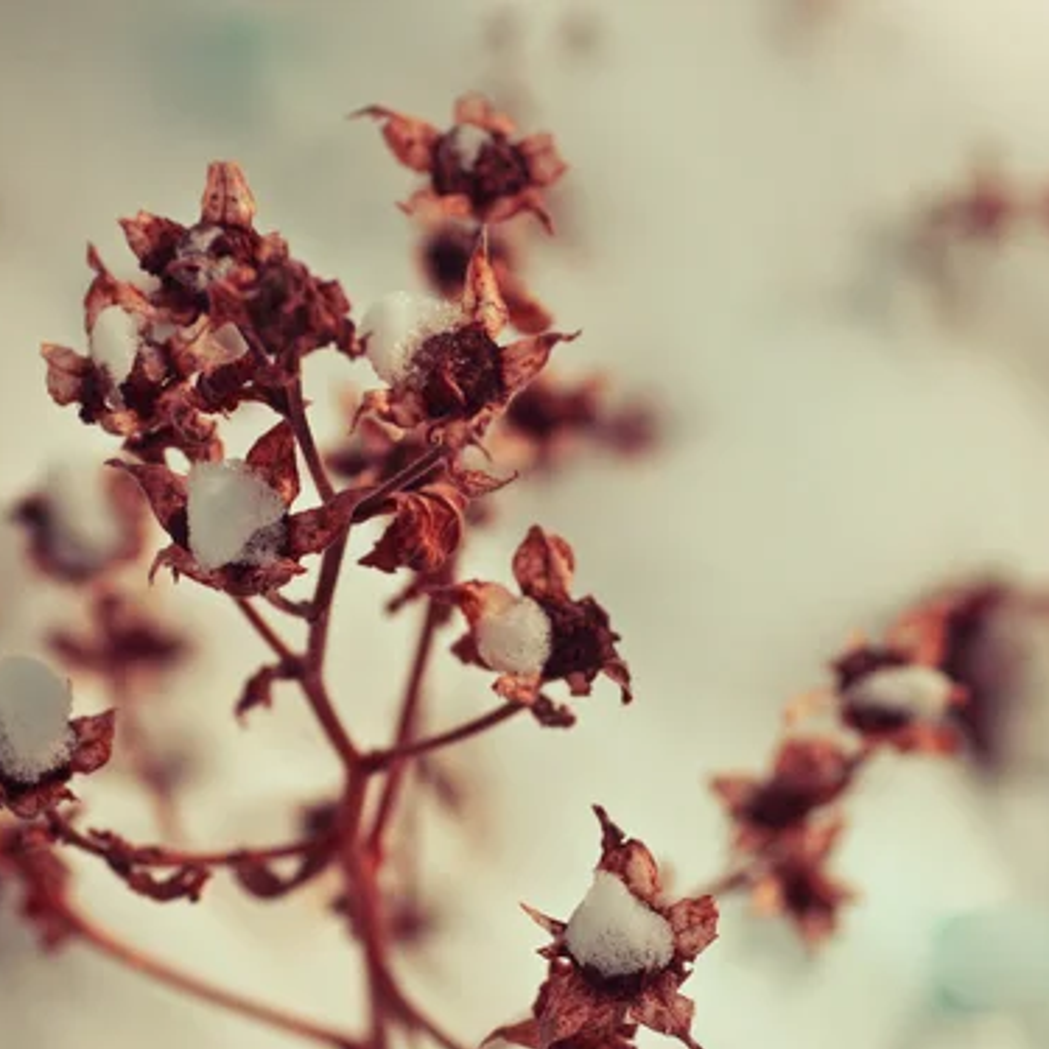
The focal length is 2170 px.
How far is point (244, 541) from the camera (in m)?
0.200
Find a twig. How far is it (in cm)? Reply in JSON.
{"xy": [446, 737], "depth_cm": 22.3}
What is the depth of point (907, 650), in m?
0.269
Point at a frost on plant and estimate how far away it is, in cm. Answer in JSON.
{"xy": [616, 932], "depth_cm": 20.7}
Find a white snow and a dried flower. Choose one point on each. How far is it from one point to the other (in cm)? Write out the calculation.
White snow: pixel (20, 720), depth ~ 21.4 cm
Dried flower: pixel (608, 980), depth ~ 20.9 cm
Gap in the image plane ~ 6.3 cm
Depth gap = 21.4 - 20.9 = 0.5 cm
Distance = sqrt(gap in the image plane**2 + depth gap**2) = sqrt(6.3**2 + 0.5**2) = 6.3 cm
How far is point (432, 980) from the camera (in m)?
0.343
